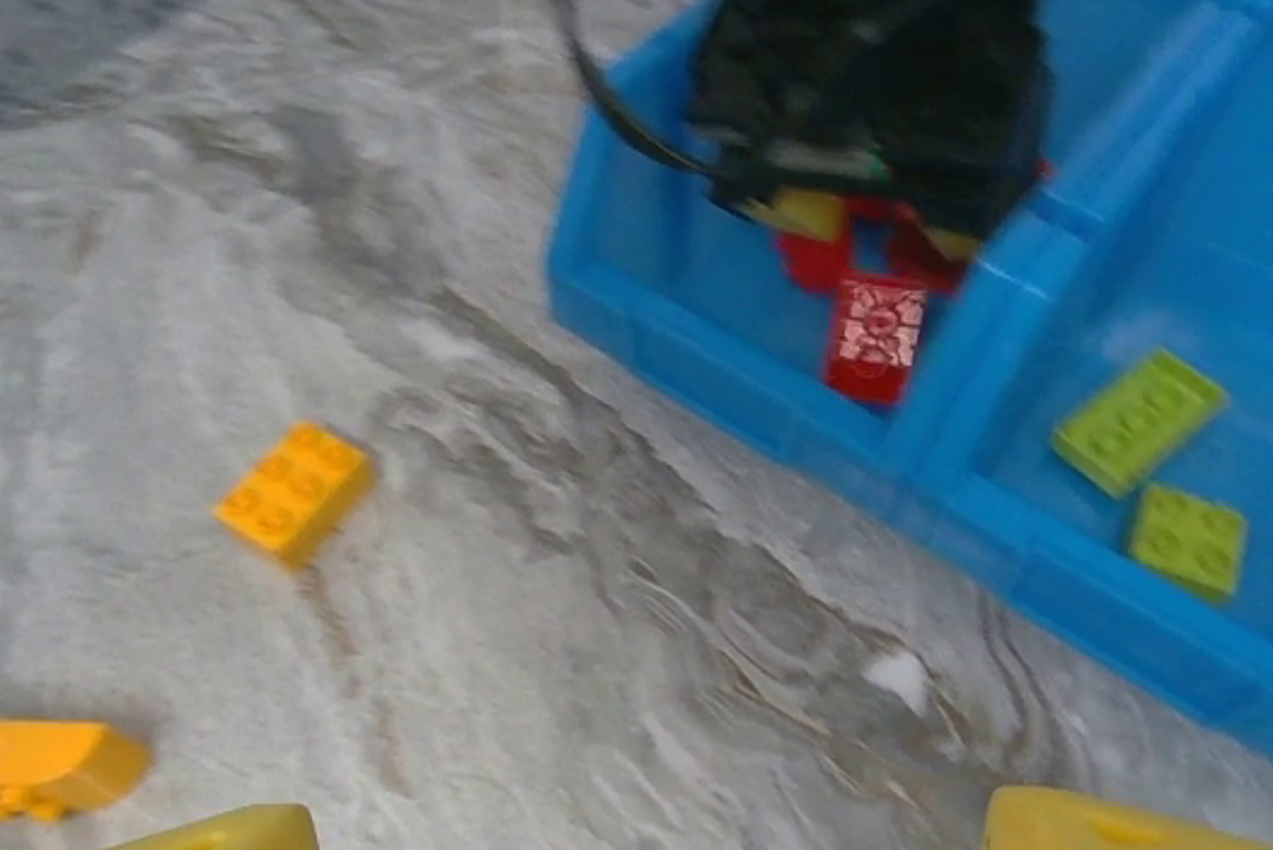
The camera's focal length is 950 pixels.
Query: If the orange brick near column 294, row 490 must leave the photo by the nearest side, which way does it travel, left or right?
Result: Left.
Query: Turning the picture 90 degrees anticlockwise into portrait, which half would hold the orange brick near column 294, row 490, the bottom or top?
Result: Bottom.
